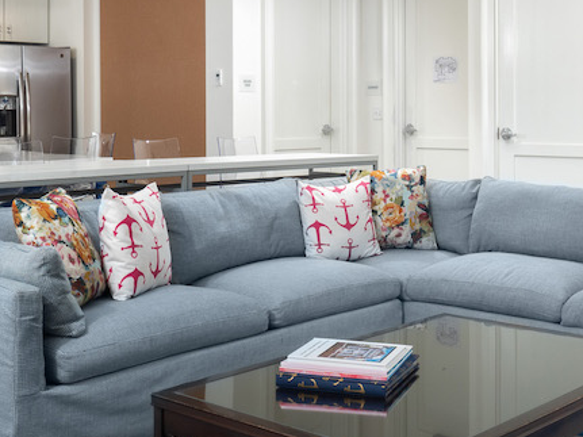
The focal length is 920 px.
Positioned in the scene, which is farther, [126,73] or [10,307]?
[126,73]

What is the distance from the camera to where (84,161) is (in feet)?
15.4

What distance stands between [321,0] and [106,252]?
14.8ft

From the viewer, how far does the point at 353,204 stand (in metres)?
4.35

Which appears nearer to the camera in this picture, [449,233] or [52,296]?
[52,296]

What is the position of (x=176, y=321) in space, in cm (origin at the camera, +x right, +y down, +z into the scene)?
(-38, 35, 318)

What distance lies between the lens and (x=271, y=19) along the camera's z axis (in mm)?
6968

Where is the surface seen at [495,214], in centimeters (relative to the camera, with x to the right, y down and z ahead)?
(99, -2, 438)

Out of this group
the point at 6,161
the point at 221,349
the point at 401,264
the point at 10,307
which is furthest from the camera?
the point at 6,161

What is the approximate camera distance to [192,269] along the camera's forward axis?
3855 millimetres

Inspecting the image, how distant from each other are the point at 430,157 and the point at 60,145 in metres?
2.89

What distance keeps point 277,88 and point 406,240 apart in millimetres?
2938

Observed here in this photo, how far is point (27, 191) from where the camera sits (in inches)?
178

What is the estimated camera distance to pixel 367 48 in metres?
7.62

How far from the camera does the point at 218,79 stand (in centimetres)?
697

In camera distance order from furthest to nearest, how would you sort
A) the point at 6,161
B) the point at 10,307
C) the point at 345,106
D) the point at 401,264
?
the point at 345,106 > the point at 6,161 > the point at 401,264 > the point at 10,307

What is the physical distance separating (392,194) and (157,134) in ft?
11.9

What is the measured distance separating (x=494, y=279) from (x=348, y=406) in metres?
1.76

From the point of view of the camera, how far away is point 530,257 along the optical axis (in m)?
4.14

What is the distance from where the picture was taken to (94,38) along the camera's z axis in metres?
8.30

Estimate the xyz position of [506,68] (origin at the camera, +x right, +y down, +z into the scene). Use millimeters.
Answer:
(1498, -1045, 6236)

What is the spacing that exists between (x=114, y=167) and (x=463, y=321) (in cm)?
186
